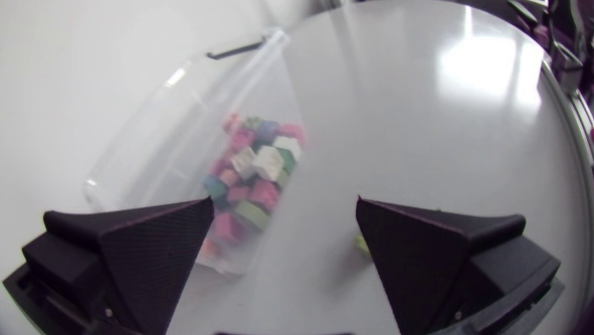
In terms of distance to the camera, which is greater: the spot at (473,190) or the spot at (176,77)? Use a full sentence.
Comparing the spot at (176,77) and the spot at (473,190), the more distant object is the spot at (176,77).
How far apart are the spot at (181,301) and the spot at (217,245) in real space, point to point (millimeters)? A rough figure will do. Use a full sentence.
The 3D distance between the spot at (181,301) and the spot at (217,245) comes to 153 millimetres.
From where this photo was taken, how far away is the spot at (436,17) (millimeters)? A rough figure will do. Use a full sentence.
Measured from the camera, the spot at (436,17) is 485 millimetres away.
How far is the spot at (166,188) from me, looking through this camera (millimeters)? A rough figure will do. Use a full sentence.
The range from the camera to the spot at (166,188) is 133 millimetres.
Which has more distance from the camera: the spot at (181,301) or the spot at (217,245)? Use a full sentence.
Looking at the spot at (217,245) and the spot at (181,301), the one further back is the spot at (181,301).
